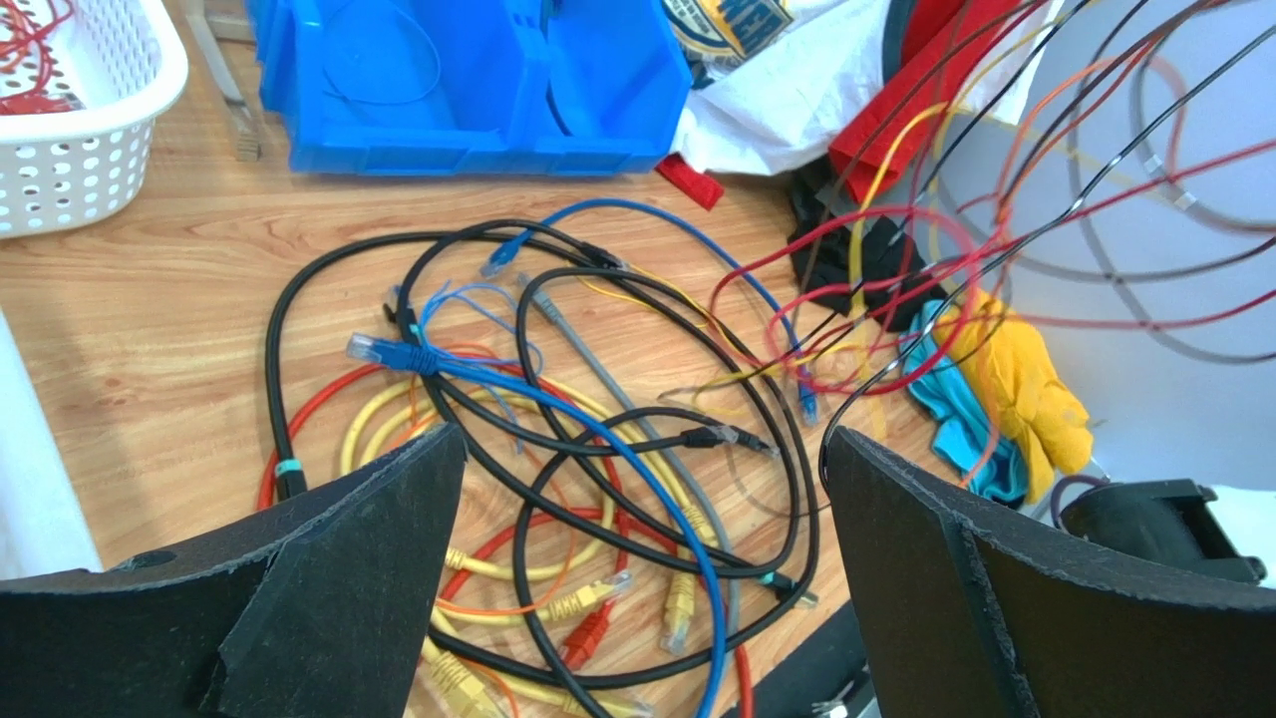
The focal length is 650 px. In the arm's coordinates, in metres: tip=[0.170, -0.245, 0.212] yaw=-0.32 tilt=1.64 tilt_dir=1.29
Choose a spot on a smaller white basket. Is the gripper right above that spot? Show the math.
Smaller white basket: at (73, 153)
Spot straight below the gripper: (463, 676)
Error right in the image: about -0.224 m
Error up in the image: about 0.173 m
Image right, in the arm's axes = (cos(yaw), sin(yaw)) = (cos(-0.32), sin(-0.32)) = (0.949, -0.315)
Image up, in the arm's axes = (-sin(yaw), cos(yaw)) = (0.315, 0.949)
Move = error right * image right + error up * image up = -0.224 * (0.949, -0.315) + 0.173 * (0.315, 0.949) = (-0.158, 0.235) m
Goal = tip + move = (0.170, -0.245) + (-0.158, 0.235) = (0.012, -0.010) m
Length of the move = sqrt((-0.158)^2 + 0.235^2) = 0.283 m
Lined up (within 0.02 m)? 0.283 >= 0.02, so no
